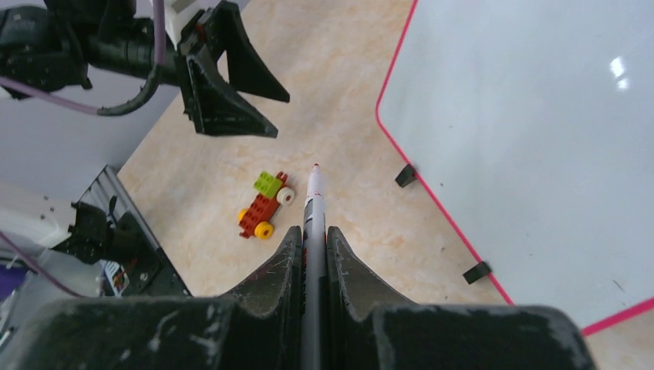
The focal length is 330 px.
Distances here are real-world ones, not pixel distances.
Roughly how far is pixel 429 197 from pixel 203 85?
299 millimetres

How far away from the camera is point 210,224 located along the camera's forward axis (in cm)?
60.3

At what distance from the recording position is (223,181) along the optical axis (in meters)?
0.63

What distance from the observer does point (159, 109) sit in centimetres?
86.9

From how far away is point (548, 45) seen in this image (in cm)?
25.3

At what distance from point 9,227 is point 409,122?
58.2 cm

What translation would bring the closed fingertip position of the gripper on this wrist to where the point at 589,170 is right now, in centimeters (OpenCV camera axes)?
(19.7, -3.3, 9.4)

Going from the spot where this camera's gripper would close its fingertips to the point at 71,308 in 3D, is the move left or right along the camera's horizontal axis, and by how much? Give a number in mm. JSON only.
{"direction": "left", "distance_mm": 21}

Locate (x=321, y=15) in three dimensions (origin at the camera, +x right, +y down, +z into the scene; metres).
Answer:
(-0.013, -0.351, 0.679)

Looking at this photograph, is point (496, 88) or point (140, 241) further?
point (140, 241)

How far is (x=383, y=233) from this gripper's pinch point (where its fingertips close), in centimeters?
31.0

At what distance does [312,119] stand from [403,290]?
1.060ft

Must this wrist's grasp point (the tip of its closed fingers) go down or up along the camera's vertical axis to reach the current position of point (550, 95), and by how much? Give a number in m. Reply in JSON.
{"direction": "up", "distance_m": 0.092}

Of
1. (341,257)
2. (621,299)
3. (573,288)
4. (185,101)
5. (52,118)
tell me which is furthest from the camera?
(52,118)

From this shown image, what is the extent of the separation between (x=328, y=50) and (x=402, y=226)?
14.79 inches

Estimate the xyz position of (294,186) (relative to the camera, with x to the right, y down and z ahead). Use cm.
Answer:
(-5.3, -0.2, 54.6)

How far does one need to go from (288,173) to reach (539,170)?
374 millimetres

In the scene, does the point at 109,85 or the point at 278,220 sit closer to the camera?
the point at 278,220

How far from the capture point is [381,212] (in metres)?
0.46

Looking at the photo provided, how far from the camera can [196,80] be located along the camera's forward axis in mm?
312

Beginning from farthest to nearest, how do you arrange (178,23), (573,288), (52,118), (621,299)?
1. (52,118)
2. (178,23)
3. (573,288)
4. (621,299)

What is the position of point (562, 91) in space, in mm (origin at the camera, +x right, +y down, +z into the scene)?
(178, -73, 250)

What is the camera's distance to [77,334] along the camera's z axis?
31 mm

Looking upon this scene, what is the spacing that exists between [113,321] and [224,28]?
38.2cm

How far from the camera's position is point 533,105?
0.27 meters

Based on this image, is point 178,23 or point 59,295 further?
point 59,295

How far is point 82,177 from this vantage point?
82.7cm
